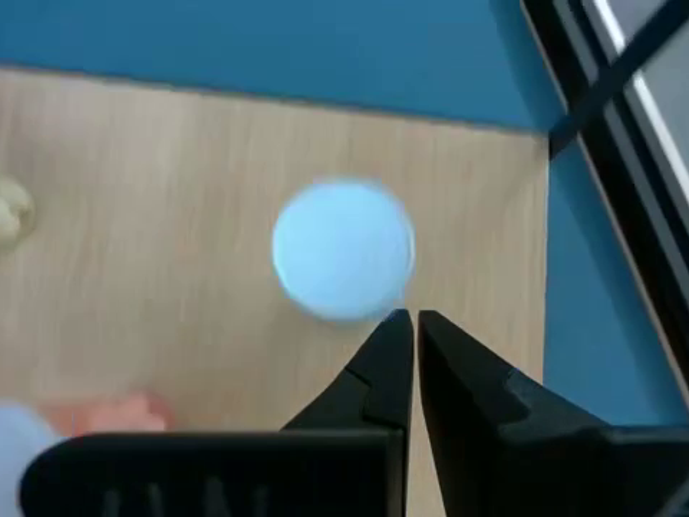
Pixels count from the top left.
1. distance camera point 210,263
14.6 cm.
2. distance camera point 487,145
15.3 cm.
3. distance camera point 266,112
15.5 cm.
